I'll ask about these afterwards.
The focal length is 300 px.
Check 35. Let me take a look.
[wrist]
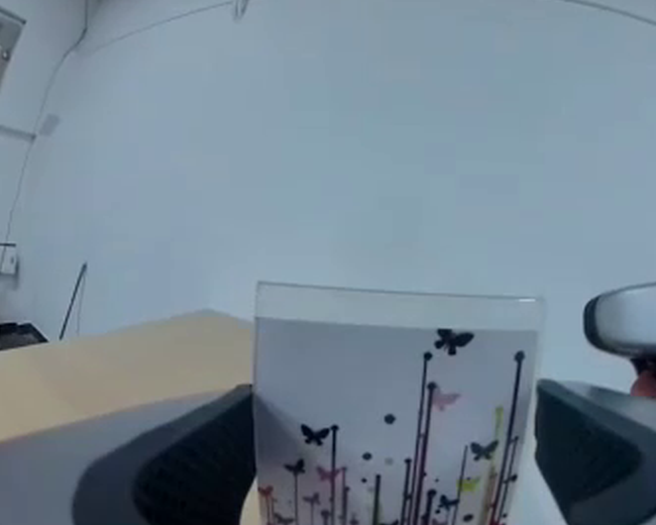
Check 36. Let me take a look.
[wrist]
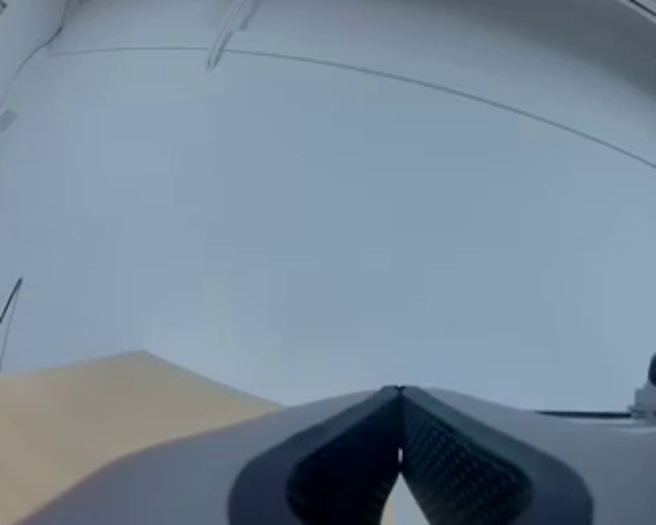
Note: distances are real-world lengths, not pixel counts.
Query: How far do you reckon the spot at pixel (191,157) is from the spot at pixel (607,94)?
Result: about 202.9 centimetres
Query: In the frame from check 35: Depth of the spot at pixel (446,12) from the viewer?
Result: about 80.7 centimetres
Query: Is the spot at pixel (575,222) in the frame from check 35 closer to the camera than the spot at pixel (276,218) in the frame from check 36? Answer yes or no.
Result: yes
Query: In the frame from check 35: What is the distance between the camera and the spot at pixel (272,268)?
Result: about 108.7 centimetres
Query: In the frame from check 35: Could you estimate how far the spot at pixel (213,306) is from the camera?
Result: about 119.6 centimetres
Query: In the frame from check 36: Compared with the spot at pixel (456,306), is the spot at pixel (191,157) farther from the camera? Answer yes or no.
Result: yes
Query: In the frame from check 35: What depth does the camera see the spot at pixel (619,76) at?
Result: about 59.6 centimetres
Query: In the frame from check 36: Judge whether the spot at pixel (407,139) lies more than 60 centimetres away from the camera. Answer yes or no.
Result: yes
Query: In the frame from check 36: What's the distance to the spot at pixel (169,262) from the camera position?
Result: about 118.9 centimetres
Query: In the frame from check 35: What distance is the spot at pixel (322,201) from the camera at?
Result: about 100.6 centimetres
